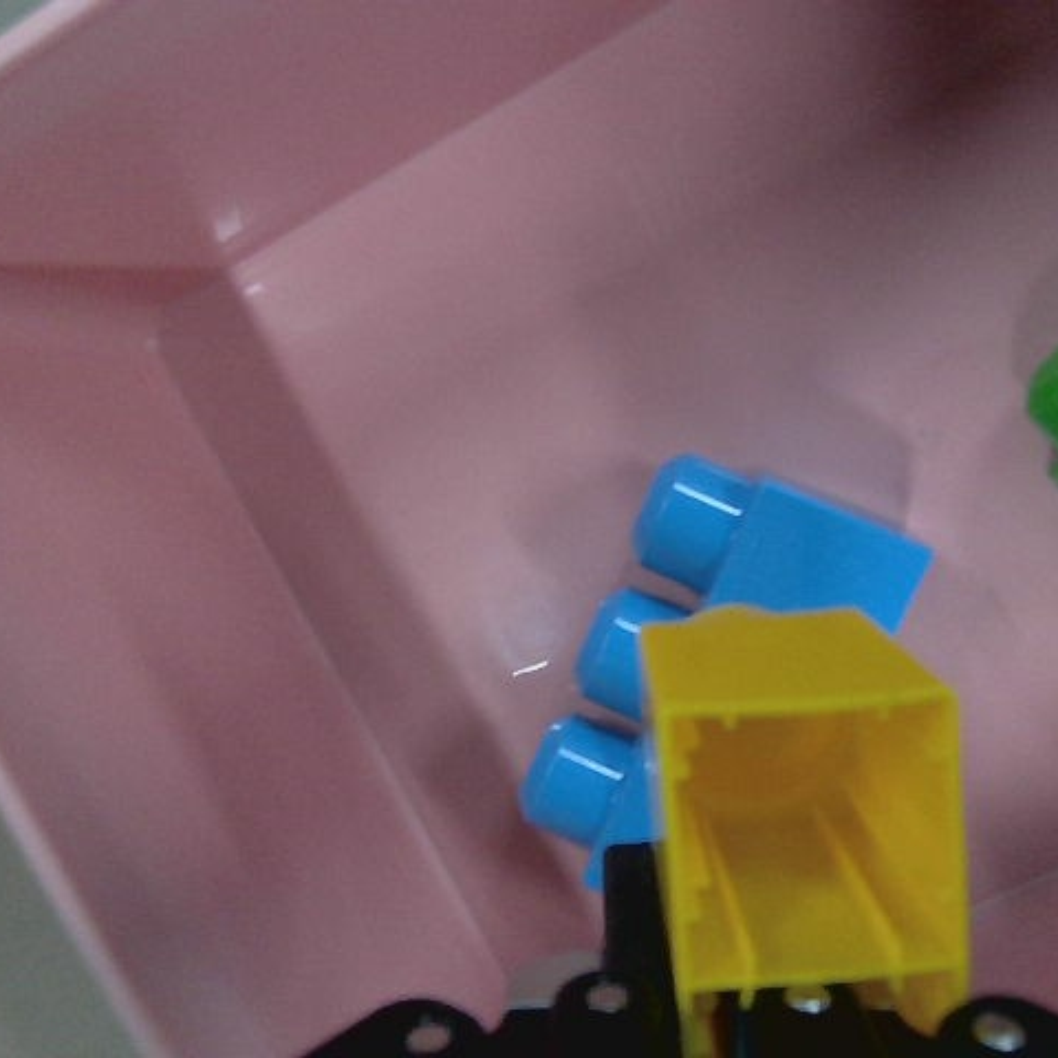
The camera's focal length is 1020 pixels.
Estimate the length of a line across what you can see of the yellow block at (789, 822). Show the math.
Actual size ~ 3.4 cm
Edges: (667, 833), (961, 809)
Size in pixels = sqrt((961 - 667)**2 + (833 - 809)**2) = 295 px
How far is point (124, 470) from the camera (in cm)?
21.5
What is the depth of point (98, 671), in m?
0.181
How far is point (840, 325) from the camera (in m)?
0.233
